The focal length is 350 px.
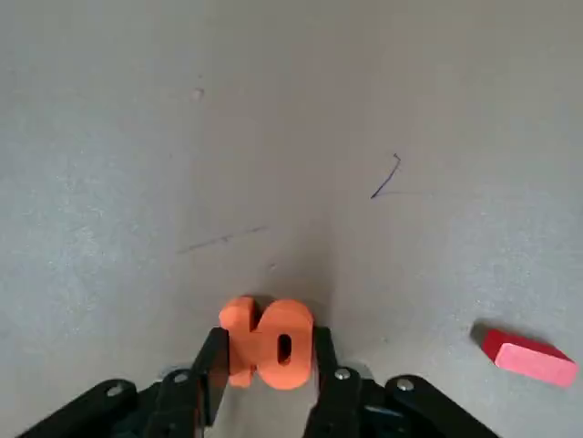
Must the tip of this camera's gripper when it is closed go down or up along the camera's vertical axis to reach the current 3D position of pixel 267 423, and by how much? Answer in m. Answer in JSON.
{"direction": "down", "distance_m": 0.043}

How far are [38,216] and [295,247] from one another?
0.394 feet

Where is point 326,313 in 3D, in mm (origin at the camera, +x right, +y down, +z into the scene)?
(15, 41, 158)

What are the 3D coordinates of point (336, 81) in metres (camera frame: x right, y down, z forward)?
(0.018, -0.056, 0.143)

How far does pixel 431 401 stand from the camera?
0.09m

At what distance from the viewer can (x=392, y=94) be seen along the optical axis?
142mm

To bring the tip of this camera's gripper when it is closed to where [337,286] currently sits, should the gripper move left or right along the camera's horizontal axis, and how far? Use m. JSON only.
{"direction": "right", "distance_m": 0.028}

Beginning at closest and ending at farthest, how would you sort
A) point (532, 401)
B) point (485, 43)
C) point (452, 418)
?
point (452, 418), point (485, 43), point (532, 401)

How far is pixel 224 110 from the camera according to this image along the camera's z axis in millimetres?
148

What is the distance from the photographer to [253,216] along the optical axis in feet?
0.50

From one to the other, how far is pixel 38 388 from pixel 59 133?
126 mm

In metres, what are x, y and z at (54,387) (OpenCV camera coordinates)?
(-0.119, 0.083, 0.175)

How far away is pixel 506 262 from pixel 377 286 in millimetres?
55

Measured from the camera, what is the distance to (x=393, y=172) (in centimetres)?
14.6

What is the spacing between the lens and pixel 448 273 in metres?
0.15

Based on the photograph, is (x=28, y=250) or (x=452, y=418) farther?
(x=28, y=250)

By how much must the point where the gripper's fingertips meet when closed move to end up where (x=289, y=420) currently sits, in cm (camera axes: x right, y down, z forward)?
(0.7, 4.0, 1.1)

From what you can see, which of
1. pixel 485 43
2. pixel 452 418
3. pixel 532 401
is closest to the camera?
pixel 452 418

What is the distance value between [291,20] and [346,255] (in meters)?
0.10

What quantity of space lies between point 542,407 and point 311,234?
0.13m

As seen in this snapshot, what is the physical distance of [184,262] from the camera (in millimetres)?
159

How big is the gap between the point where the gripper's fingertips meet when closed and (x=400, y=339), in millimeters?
56

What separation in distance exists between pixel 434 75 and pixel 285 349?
13.1cm

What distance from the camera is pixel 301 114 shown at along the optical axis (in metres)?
0.15

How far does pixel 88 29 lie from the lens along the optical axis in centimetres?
14.7

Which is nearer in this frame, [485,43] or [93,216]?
[485,43]
